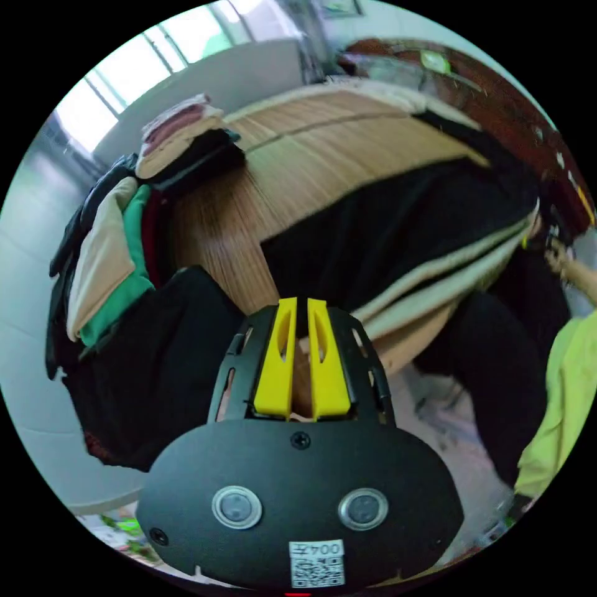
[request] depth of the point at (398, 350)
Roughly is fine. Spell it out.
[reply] three hundred twenty-four millimetres
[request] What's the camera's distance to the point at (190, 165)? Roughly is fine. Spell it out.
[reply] four hundred seventy-one millimetres
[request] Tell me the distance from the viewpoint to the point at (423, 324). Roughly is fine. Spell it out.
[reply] three hundred thirteen millimetres
